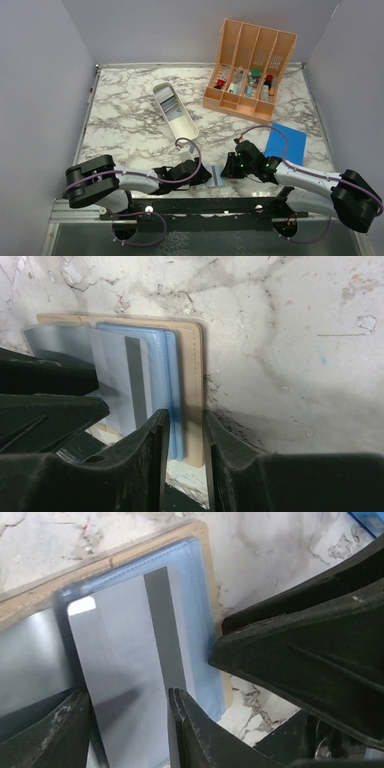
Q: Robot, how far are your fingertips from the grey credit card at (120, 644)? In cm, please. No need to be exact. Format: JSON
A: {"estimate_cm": 2}
